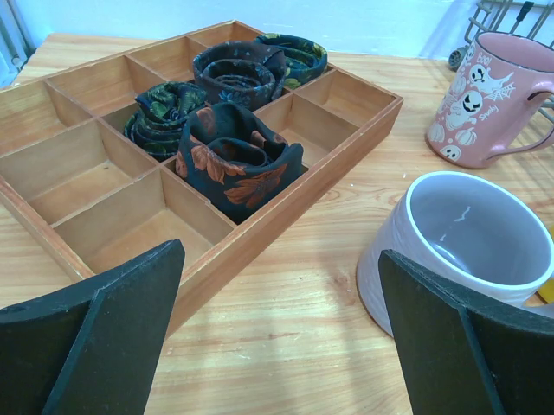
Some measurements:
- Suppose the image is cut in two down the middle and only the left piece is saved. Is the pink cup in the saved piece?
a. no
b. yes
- a
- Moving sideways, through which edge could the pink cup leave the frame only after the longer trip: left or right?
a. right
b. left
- b
